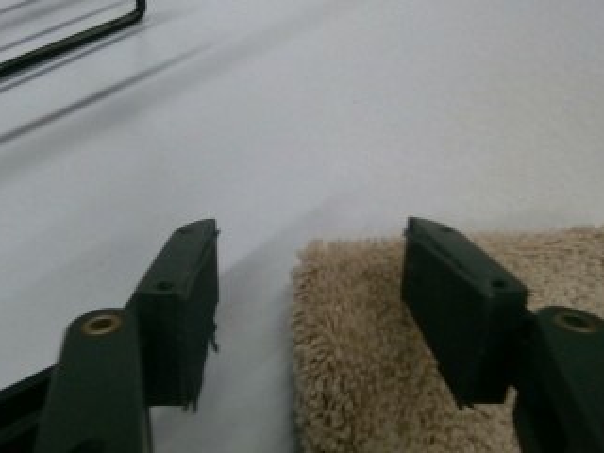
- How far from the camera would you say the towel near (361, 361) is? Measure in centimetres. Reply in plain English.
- About 9.9 centimetres.
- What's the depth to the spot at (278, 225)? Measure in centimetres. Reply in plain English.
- 13.8 centimetres.
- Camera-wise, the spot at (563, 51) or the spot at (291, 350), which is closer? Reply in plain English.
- Pretty sure it's the spot at (291, 350).
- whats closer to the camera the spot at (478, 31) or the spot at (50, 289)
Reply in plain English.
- Going with the spot at (50, 289).
